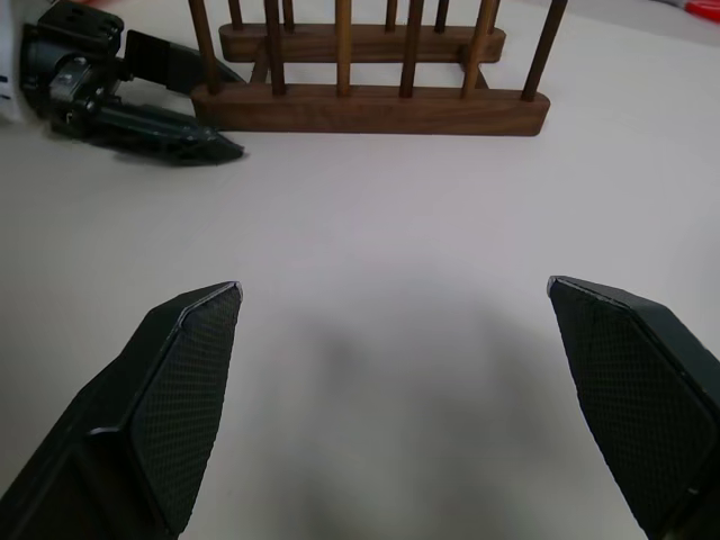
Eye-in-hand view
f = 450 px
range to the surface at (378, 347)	6.6 inches
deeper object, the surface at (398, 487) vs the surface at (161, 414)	The surface at (398, 487)
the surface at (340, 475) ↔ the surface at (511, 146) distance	8.5 inches
